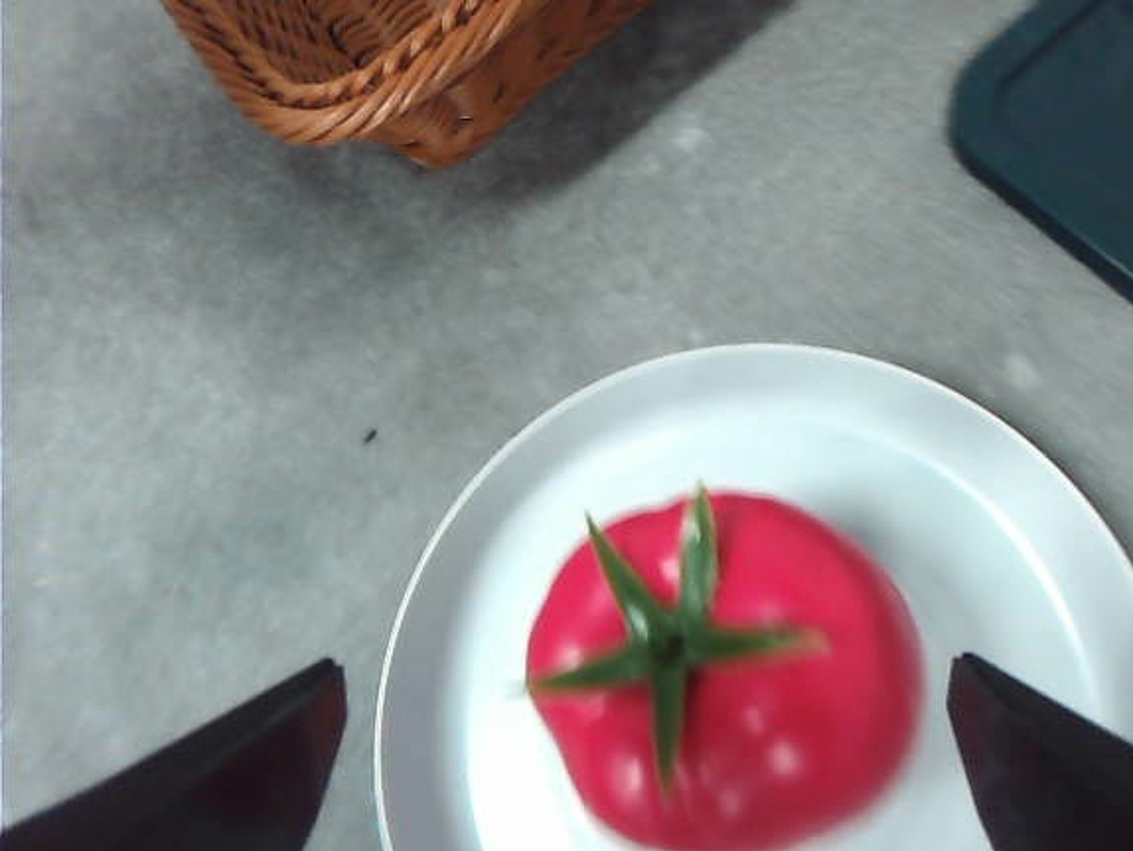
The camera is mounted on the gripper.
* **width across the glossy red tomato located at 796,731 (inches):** 2.9
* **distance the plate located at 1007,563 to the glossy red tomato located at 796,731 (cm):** 8.7
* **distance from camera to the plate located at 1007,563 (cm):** 21.8
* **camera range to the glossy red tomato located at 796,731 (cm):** 16.2
